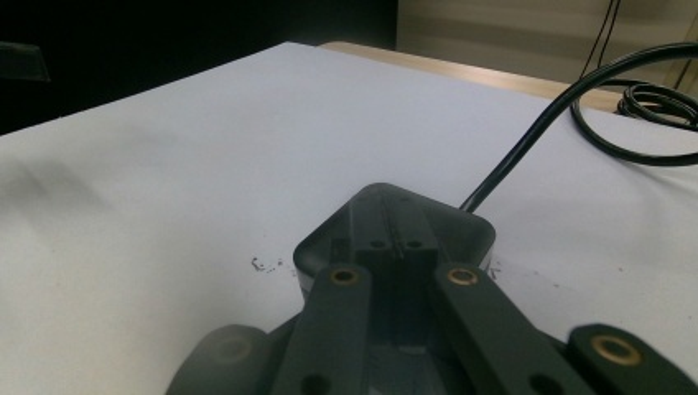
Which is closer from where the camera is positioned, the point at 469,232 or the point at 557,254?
the point at 469,232

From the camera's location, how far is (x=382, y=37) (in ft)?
4.012

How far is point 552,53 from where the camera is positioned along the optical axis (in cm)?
120.7

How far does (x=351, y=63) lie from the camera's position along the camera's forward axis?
0.454m

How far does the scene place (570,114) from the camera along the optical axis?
306mm

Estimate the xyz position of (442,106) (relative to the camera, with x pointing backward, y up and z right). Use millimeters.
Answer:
(-337, 86, 88)

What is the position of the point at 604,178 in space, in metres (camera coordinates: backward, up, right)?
(-0.234, 0.012, 0.169)

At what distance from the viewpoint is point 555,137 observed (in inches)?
10.99

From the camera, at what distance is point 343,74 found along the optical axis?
427 millimetres

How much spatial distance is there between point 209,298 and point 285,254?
4.7 centimetres

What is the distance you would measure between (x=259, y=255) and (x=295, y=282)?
1.26 inches

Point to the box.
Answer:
[469,236]

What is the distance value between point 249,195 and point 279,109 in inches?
5.63

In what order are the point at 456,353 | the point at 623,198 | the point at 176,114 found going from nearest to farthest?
the point at 456,353 → the point at 623,198 → the point at 176,114

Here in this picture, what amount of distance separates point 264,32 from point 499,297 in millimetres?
878

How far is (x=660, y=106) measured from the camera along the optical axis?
0.322 meters

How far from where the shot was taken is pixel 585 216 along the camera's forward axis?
210 millimetres

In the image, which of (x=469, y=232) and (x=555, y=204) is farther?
(x=555, y=204)
